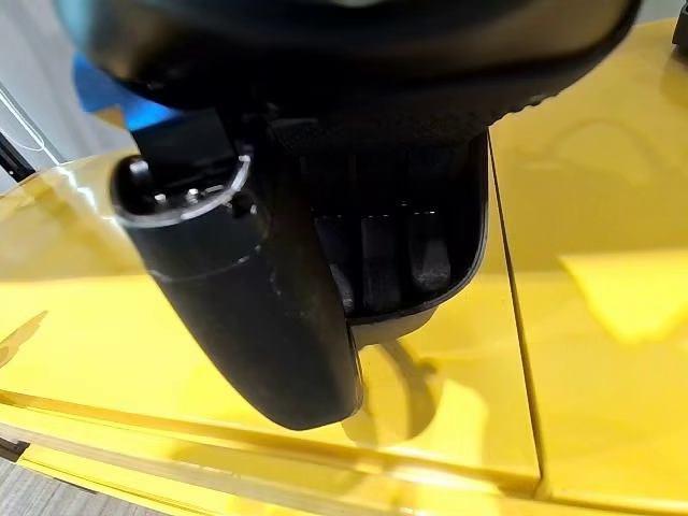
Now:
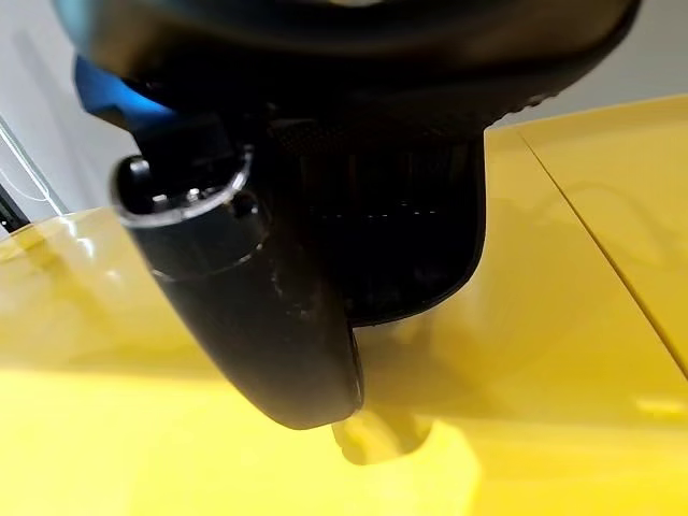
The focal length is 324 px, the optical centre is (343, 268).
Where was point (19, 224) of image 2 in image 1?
[25, 173]
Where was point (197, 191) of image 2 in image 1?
on the gripper
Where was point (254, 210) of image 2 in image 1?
on the gripper
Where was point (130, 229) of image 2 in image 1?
on the gripper
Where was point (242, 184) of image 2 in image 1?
on the gripper
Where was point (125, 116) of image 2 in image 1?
on the gripper
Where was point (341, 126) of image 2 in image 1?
on the gripper
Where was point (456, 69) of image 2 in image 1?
on the gripper
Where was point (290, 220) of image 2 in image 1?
on the gripper
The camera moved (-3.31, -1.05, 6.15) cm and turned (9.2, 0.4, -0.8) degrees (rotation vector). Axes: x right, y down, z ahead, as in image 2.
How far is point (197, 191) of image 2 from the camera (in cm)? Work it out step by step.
Same point in image 1: it moves with the camera, so can't triangulate
Depth ≈ 4.8 cm
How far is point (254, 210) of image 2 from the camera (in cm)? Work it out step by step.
Same point in image 1: it moves with the camera, so can't triangulate
Depth ≈ 4.7 cm
